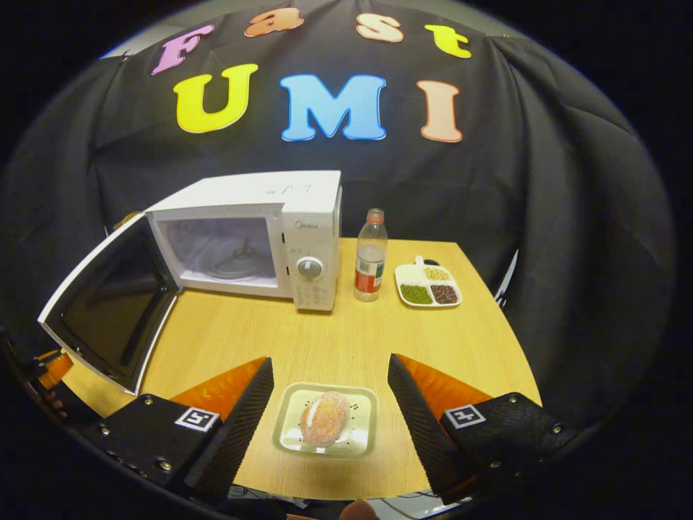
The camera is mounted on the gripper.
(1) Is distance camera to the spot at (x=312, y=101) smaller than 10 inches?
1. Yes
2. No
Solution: 2.
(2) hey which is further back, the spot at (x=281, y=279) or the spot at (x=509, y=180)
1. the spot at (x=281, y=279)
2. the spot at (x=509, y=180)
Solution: 2.
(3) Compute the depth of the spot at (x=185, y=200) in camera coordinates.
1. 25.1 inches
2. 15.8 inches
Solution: 2.
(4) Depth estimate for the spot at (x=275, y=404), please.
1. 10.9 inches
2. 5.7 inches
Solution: 1.
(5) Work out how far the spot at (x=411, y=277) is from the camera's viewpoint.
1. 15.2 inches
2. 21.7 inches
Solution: 2.
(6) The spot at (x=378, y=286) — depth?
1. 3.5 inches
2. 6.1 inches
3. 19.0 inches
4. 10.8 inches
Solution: 3.
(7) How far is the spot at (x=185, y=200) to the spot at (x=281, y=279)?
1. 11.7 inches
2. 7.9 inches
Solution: 1.
